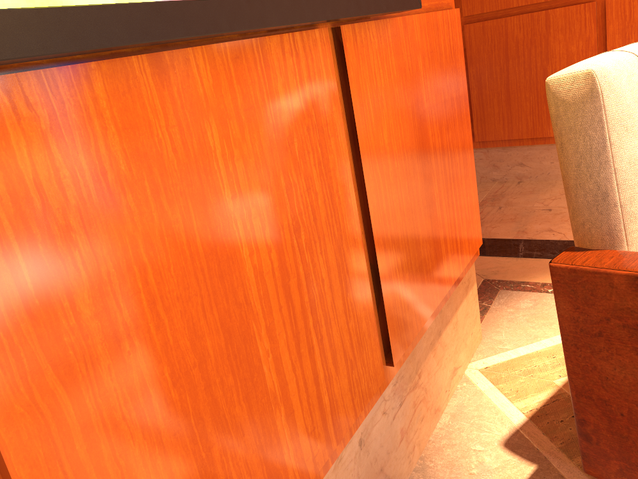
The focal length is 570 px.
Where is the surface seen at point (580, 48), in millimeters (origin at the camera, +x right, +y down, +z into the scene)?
(1515, -1107, 3240)

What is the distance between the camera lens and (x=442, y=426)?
165 cm

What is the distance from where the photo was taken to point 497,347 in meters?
1.97

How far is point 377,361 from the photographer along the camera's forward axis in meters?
1.23

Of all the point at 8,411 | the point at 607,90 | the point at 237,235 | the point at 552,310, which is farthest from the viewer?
the point at 552,310

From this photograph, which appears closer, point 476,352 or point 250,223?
point 250,223

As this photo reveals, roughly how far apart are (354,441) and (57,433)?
2.50 feet

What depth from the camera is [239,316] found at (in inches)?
32.8

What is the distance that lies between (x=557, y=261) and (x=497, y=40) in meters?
2.65

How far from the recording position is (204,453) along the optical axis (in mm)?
780

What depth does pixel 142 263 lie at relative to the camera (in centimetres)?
68

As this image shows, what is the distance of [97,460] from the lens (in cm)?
64

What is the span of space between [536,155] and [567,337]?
2.66 meters

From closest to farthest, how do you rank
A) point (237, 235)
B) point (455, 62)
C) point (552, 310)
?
point (237, 235), point (455, 62), point (552, 310)

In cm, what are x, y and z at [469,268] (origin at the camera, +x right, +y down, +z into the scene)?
(49, 9, 184)

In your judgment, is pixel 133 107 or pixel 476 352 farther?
pixel 476 352

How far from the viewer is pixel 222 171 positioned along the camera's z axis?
79 centimetres

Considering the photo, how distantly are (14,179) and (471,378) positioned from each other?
1592 mm

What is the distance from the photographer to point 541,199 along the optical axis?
10.9 feet

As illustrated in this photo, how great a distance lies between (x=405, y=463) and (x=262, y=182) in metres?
0.94

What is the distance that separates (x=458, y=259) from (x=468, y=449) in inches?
20.5

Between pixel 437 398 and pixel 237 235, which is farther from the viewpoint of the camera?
pixel 437 398

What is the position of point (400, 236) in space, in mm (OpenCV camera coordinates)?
(191, -8, 1321)
